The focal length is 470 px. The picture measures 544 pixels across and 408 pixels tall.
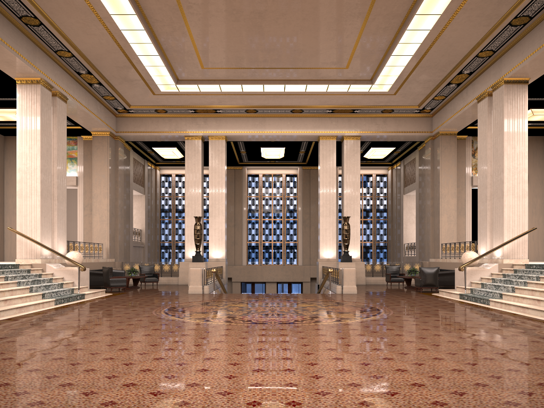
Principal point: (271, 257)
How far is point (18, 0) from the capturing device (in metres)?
11.1

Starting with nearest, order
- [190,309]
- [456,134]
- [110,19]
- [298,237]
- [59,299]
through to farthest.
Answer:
[190,309] < [59,299] < [110,19] < [456,134] < [298,237]

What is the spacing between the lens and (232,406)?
3.58 metres

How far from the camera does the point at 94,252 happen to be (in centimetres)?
1820

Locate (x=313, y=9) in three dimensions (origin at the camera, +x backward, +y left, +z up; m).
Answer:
(-11.89, -1.05, 6.30)

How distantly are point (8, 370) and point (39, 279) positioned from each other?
8.18 m

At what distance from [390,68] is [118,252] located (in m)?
12.9

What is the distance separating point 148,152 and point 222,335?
1910 cm

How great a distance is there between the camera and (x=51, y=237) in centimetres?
1428

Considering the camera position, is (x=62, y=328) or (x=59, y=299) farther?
(x=59, y=299)

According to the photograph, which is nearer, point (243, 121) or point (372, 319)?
point (372, 319)

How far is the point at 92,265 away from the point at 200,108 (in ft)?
24.9

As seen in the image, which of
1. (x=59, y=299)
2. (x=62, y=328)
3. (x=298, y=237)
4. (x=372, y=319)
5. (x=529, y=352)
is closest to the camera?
(x=529, y=352)

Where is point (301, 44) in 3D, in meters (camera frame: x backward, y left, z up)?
(-13.82, -0.87, 6.30)

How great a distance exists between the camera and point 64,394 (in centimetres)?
388

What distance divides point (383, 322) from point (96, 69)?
12.7m

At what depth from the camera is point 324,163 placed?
65.8ft

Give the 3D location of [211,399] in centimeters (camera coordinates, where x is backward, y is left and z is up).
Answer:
(-376, 49, -114)

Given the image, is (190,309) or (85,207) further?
(85,207)

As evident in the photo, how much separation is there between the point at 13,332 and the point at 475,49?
13.9 metres

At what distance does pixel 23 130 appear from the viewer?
44.7ft

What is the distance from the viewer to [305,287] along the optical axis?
2651 centimetres

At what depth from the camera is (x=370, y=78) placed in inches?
649
